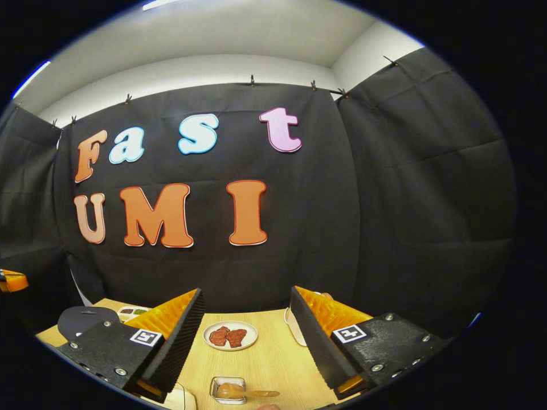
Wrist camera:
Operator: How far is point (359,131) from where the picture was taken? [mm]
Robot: 817mm
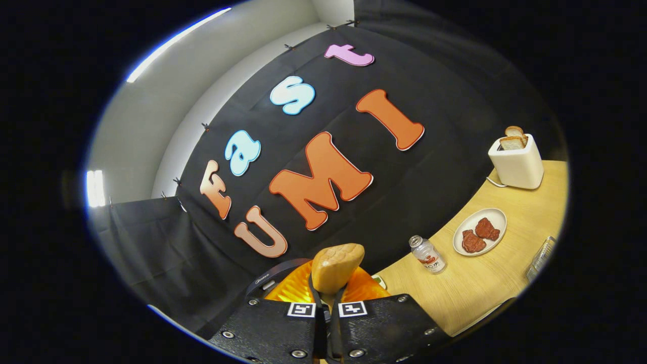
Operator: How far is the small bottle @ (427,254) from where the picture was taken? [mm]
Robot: 329mm
